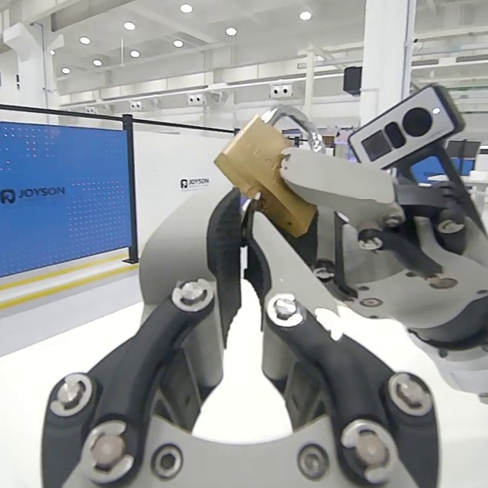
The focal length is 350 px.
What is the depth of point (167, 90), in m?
7.007
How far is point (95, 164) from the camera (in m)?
2.393
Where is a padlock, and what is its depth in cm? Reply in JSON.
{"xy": [266, 175], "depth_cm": 13.3}
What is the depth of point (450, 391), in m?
0.448
